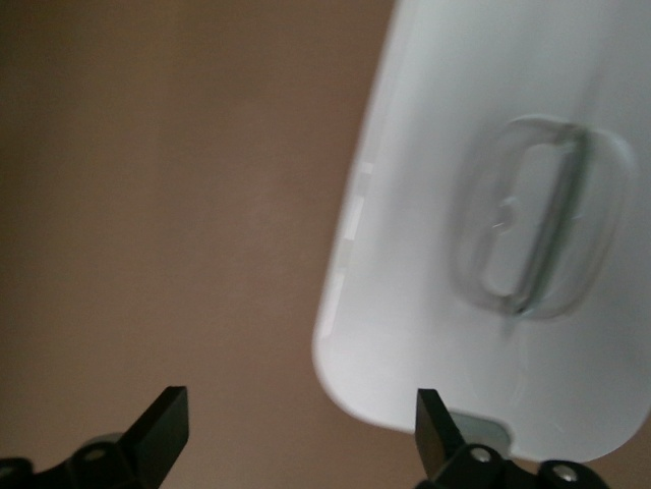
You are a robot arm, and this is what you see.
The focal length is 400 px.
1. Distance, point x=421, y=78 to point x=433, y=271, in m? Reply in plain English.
Going straight from point x=421, y=78 to point x=433, y=271 covers 0.121m.
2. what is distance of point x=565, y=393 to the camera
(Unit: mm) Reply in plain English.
The estimated depth of point x=565, y=393 from the camera is 271mm.
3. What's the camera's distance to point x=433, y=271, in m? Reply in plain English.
Point x=433, y=271 sits 0.262m from the camera.
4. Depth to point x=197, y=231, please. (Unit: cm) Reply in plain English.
In camera coordinates, point x=197, y=231 has a depth of 40.8cm.
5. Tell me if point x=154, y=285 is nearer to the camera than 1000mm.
yes
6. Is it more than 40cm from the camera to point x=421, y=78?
no
